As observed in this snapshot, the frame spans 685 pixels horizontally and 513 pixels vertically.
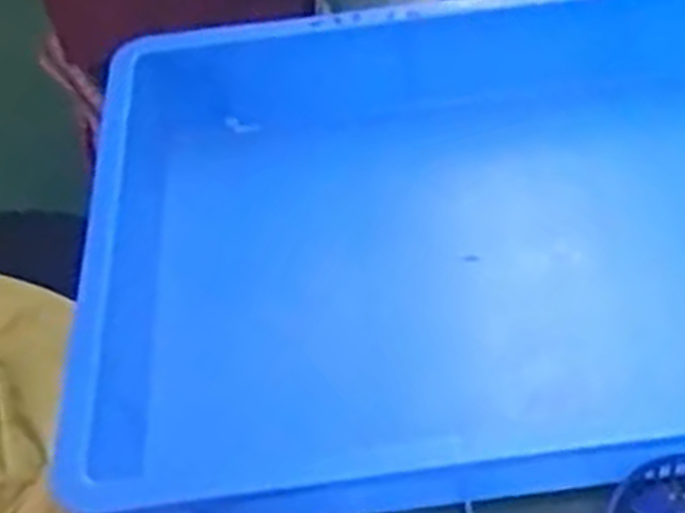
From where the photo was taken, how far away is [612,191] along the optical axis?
0.709m

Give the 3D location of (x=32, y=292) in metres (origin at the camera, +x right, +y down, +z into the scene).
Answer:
(-0.295, 0.037, 1.029)

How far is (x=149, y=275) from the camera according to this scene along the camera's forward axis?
0.642 m

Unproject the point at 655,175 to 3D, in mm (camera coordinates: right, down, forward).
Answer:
(218, -56, 708)

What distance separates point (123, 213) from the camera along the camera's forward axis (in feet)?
2.112

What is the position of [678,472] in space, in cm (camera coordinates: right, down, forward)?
(18.0, 11.5, 52.7)

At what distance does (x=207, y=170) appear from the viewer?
27.48 inches

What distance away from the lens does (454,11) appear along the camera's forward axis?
2.386ft

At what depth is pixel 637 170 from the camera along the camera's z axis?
0.715 meters

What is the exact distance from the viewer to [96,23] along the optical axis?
1133 mm

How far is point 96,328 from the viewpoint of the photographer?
22.84 inches

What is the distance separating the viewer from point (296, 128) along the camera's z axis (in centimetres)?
73.0
